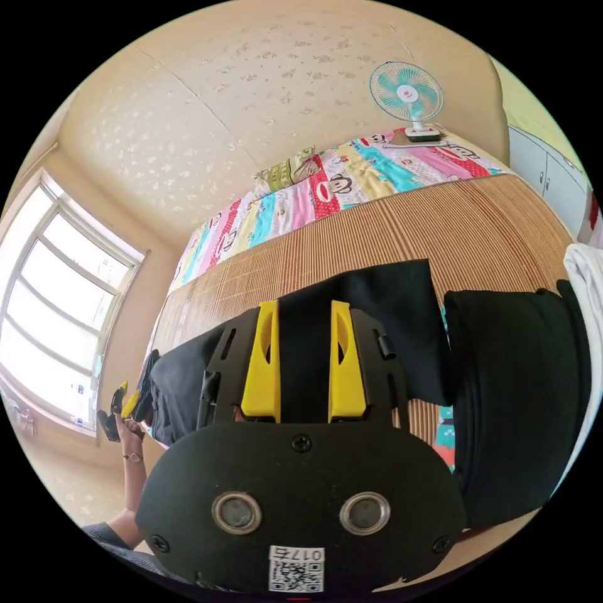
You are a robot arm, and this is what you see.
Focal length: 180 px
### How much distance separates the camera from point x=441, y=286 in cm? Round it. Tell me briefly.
It's about 30 cm away.

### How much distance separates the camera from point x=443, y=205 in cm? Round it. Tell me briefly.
It's about 36 cm away.

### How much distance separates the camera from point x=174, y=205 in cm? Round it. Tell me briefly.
It's about 114 cm away.

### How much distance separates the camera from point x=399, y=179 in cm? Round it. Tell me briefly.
It's about 49 cm away.

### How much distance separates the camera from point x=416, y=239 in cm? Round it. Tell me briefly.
It's about 37 cm away.

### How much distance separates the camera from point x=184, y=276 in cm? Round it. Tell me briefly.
It's about 103 cm away.

